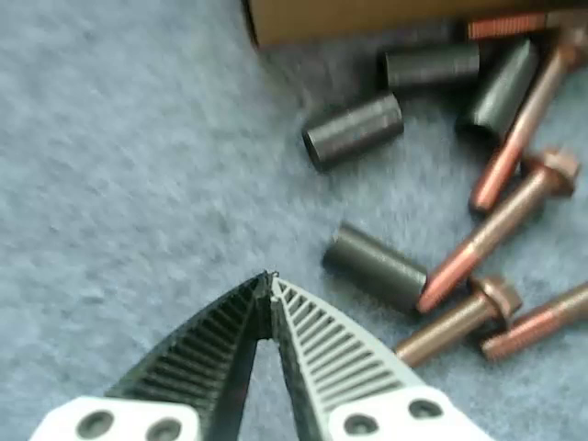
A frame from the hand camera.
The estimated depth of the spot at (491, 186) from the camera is 150 millimetres.
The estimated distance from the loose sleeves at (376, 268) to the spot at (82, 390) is 115 millimetres.
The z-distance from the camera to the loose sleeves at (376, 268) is 140 millimetres.
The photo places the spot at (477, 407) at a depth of 145 millimetres.
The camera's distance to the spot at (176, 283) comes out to 156 millimetres.
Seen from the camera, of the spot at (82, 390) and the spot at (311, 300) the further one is the spot at (82, 390).
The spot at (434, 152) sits 160 millimetres from the camera.
